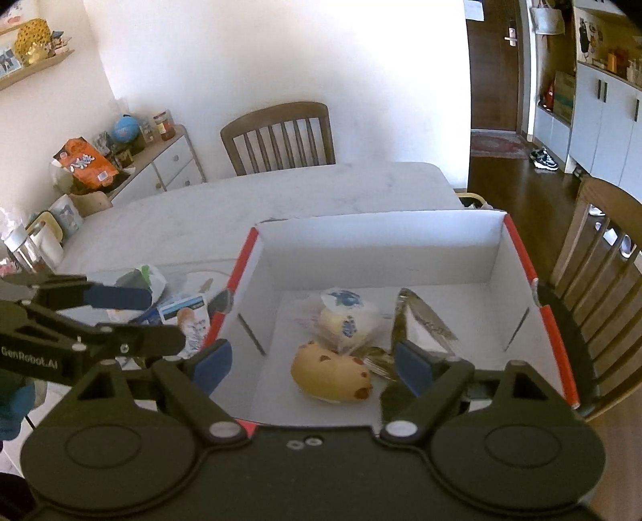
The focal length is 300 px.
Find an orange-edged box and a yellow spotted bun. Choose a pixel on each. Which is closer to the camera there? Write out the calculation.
Orange-edged box: pixel (521, 256), depth ≈ 22.4 cm
Yellow spotted bun: pixel (330, 376), depth ≈ 25.2 cm
Depths: 22.4 < 25.2
Closer to the camera: orange-edged box
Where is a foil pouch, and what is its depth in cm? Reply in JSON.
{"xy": [421, 316], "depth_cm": 25.4}
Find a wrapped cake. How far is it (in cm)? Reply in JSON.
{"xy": [346, 322], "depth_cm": 28.2}
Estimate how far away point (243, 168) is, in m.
1.234
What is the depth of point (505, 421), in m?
0.051
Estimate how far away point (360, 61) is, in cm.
94.4
